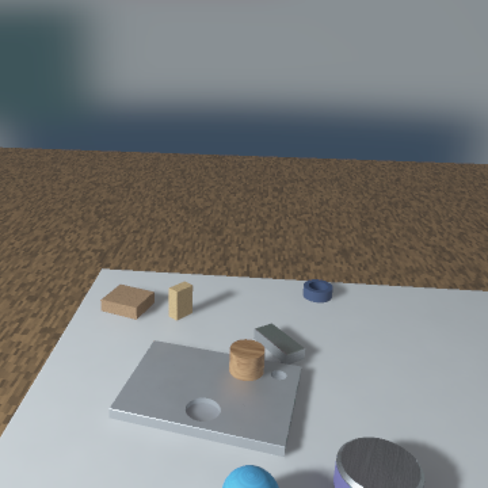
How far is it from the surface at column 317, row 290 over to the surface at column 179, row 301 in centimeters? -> 23.9
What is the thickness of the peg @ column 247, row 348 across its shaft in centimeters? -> 4.5
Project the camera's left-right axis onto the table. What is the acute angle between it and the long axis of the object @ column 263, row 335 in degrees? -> 55
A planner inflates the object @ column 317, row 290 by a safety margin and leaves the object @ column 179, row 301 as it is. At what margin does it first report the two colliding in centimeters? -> 19.8
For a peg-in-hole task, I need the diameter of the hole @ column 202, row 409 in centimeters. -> 4.2
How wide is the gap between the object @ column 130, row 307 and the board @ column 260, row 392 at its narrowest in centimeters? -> 8.4
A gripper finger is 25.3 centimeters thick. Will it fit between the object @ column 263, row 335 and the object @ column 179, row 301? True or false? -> false
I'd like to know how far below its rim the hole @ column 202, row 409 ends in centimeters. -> 0.7
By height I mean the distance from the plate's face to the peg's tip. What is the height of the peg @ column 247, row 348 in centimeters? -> 3.4
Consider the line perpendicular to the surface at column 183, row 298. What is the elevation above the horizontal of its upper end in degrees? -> 0
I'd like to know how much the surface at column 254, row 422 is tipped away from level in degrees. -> 0
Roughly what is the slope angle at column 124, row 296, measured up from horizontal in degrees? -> 0
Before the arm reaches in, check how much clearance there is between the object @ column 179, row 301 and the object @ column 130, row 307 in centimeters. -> 4.1
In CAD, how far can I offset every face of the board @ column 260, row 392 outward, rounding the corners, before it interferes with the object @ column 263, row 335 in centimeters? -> 1.5
